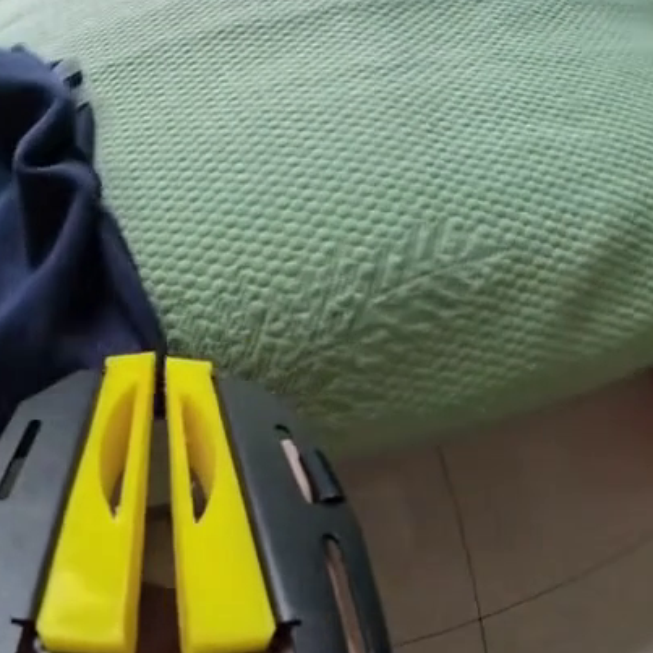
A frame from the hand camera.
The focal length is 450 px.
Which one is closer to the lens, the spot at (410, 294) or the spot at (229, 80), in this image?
spot at (410, 294)
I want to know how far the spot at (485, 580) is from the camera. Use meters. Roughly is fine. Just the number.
0.63
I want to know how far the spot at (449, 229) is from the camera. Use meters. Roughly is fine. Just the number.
0.24
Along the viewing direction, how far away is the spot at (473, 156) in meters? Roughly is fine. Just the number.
0.26
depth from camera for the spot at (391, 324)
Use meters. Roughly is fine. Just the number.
0.23
